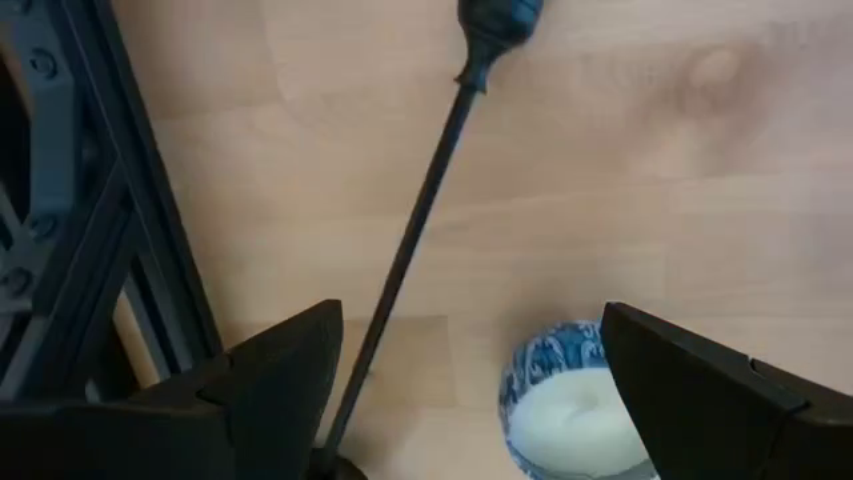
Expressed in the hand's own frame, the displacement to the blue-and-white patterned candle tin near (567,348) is 3.8 centimetres to the right, 3.0 centimetres down and 3.3 centimetres forward.
